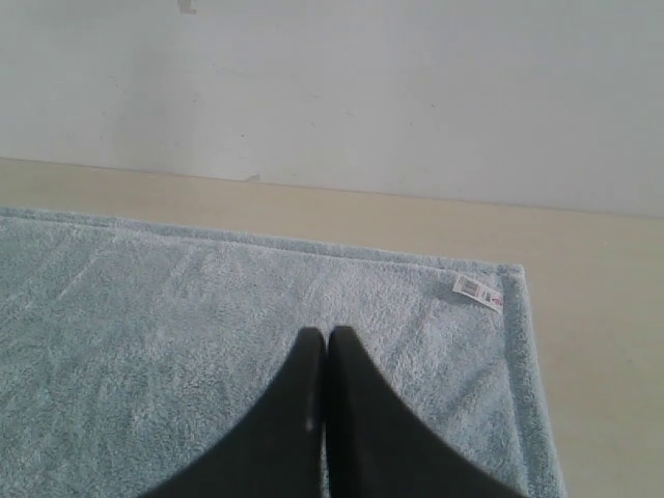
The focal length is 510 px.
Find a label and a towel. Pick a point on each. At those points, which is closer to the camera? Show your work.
Label: at (479, 292), depth ~ 47.6 cm
Towel: at (156, 342), depth ~ 41.5 cm
Compare the depths: 41.5 < 47.6
Closer: towel
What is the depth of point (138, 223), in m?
0.60
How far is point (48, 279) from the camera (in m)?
0.49
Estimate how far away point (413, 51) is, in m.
0.60
